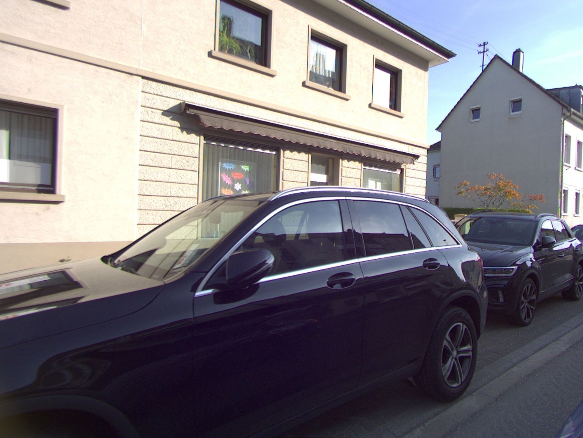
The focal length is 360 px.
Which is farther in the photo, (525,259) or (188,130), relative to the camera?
(188,130)

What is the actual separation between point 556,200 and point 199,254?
24.7m

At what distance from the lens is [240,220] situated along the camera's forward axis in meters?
2.10

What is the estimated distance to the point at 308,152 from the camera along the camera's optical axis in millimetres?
9530

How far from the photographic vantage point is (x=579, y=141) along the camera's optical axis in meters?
22.8

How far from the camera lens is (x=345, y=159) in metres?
10.3

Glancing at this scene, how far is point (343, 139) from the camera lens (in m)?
9.94

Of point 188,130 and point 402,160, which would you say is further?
point 402,160

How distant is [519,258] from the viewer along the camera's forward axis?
4.77 meters

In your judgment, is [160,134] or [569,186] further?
[569,186]

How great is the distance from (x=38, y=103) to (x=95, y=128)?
2.84 feet

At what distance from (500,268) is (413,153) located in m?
7.76

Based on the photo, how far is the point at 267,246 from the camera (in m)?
3.49

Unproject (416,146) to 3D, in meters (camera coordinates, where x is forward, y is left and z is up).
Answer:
(12.31, -4.34, 2.41)

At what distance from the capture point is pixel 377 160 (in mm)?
11136

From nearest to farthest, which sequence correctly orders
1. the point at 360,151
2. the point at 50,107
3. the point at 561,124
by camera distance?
the point at 50,107 → the point at 360,151 → the point at 561,124

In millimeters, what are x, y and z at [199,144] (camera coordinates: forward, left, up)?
(7821, 1955, 1527)

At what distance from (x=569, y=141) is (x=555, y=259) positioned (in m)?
22.4

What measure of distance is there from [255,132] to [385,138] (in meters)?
4.81

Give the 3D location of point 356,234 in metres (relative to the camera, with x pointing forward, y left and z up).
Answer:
(2.39, -0.43, -0.10)

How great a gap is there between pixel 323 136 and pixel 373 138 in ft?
7.47

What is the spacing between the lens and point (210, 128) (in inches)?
313

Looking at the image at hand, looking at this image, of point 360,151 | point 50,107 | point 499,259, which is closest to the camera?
point 499,259
